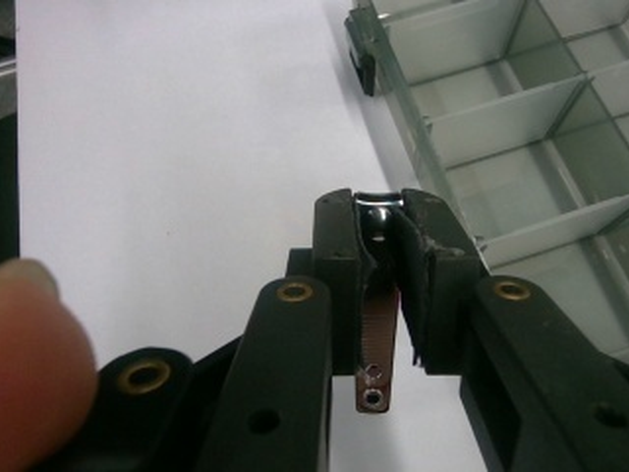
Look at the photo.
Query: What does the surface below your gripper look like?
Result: Plain, smooth and white
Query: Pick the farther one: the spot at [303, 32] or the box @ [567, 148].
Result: spot at [303, 32]
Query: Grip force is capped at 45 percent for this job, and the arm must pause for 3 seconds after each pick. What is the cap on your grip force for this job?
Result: 45 percent
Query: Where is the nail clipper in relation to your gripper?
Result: The nail clipper is between the two jaws of my gripper.
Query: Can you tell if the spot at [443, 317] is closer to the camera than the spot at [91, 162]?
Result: yes
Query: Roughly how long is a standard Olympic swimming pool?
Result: 50 metres
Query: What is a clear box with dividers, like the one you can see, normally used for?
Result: Sorting and storing small items
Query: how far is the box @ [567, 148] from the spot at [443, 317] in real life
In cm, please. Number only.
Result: 13.4
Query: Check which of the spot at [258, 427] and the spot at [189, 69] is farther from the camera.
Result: spot at [189, 69]
